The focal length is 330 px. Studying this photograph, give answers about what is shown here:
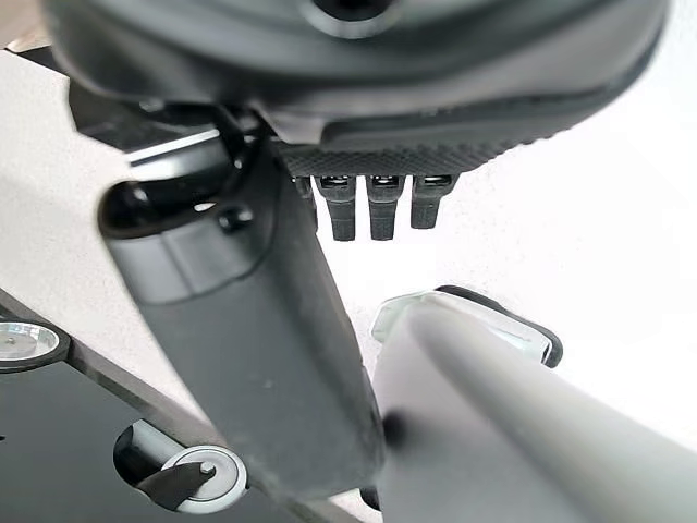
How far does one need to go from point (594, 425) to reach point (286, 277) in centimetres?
11.8

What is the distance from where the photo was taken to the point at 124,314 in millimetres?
677

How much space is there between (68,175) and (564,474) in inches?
36.45

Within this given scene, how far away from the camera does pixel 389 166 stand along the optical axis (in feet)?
0.292

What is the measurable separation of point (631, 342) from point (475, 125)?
0.538 meters

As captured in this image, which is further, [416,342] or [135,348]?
[135,348]

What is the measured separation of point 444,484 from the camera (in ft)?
0.335

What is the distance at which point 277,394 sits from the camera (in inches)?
2.74

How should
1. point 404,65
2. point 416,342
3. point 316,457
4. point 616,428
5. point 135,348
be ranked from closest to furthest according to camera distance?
point 404,65 → point 316,457 → point 616,428 → point 416,342 → point 135,348

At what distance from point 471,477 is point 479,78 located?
4.30 inches

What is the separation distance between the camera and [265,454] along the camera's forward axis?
7.8 cm

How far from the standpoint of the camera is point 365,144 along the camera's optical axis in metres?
0.067

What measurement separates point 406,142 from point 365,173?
25mm

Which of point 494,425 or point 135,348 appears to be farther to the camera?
point 135,348

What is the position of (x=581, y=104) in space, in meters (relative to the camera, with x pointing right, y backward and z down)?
(0.042, -0.059, -0.030)

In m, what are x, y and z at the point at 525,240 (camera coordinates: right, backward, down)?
(0.253, -0.469, -0.042)

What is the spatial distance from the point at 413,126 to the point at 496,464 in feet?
0.343

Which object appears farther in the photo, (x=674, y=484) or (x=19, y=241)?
(x=19, y=241)

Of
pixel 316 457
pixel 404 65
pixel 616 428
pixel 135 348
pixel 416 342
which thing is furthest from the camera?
pixel 135 348

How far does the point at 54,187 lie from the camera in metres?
0.710

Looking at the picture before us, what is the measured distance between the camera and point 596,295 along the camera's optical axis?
0.451m

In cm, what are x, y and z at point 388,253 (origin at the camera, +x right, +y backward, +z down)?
(6.4, -51.9, -2.6)

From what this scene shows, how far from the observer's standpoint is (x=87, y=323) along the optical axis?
0.708 metres
